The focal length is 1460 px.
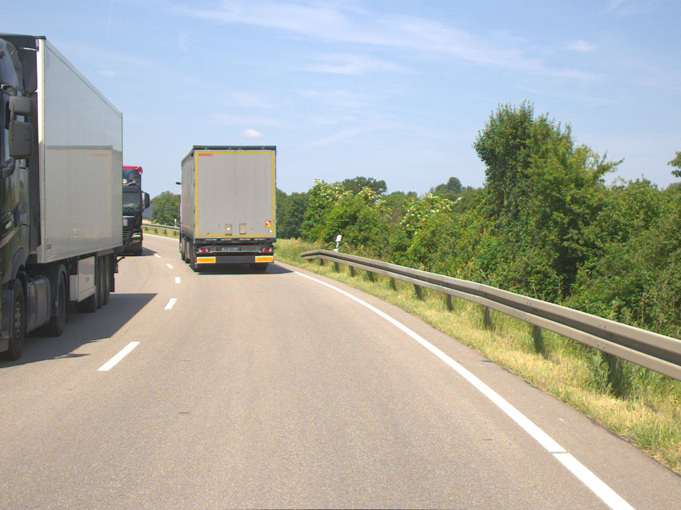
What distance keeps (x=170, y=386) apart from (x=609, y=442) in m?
5.12

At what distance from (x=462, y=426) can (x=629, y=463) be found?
2060mm

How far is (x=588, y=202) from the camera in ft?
120

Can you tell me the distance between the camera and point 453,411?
40.5 feet

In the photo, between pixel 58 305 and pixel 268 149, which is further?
pixel 268 149

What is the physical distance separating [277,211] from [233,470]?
115ft

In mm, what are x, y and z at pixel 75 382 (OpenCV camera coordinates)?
(-2647, 1268, 14572)

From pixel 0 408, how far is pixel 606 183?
26.5 m

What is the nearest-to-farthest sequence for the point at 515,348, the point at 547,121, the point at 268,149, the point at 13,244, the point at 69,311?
the point at 13,244 → the point at 515,348 → the point at 69,311 → the point at 547,121 → the point at 268,149

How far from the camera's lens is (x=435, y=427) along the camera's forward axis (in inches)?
447

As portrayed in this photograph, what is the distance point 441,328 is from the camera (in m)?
22.1

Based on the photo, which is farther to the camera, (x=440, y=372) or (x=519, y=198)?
(x=519, y=198)

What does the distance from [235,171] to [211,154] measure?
36.3 inches

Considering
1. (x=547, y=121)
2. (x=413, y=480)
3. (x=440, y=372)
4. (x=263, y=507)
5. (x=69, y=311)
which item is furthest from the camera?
(x=547, y=121)

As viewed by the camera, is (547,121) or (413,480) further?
(547,121)

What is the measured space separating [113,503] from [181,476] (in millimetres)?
1000

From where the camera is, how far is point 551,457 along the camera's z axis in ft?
32.1

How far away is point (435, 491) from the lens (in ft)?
28.2

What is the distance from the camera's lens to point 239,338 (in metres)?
20.0

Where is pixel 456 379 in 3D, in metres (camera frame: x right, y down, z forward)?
(1.18, 1.26, 14.86)

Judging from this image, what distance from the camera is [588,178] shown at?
36.8m

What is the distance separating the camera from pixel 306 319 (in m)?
24.0

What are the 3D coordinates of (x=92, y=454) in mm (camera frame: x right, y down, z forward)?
(-1687, 1354, 9934)
